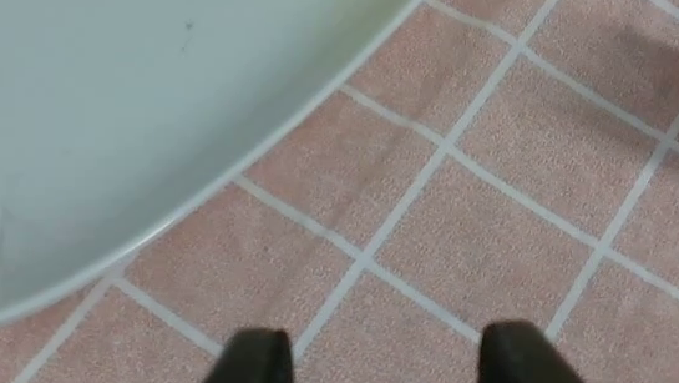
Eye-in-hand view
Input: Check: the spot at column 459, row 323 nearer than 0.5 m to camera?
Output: Yes.
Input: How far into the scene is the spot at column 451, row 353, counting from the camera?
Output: Close to 0.276 m.
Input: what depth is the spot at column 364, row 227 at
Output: Its depth is about 0.288 m.
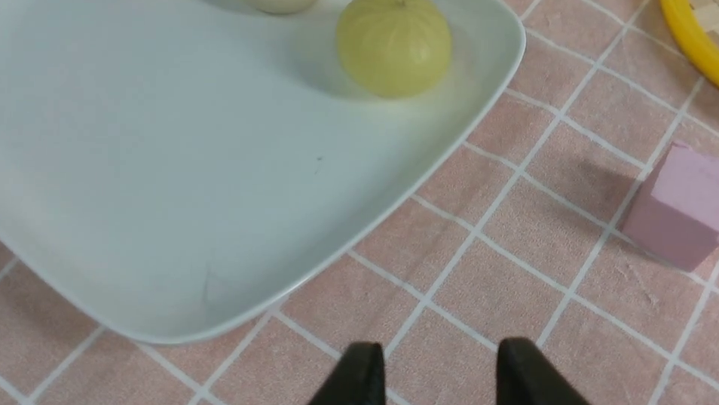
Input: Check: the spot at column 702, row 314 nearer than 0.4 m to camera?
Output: Yes.
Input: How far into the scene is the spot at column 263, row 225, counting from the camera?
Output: Close to 0.294 m.
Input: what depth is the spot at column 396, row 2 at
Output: Its depth is about 0.304 m.
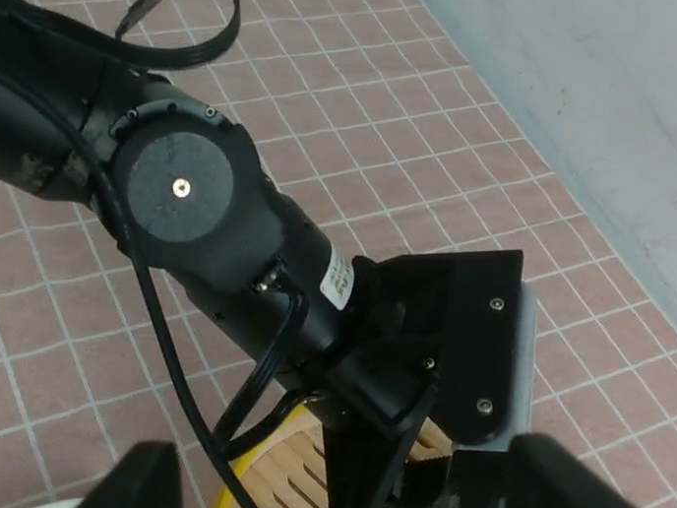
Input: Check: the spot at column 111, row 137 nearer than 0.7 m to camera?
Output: Yes.
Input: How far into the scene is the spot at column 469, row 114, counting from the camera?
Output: Close to 0.863 m.
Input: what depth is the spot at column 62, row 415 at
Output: Its depth is about 0.550 m.
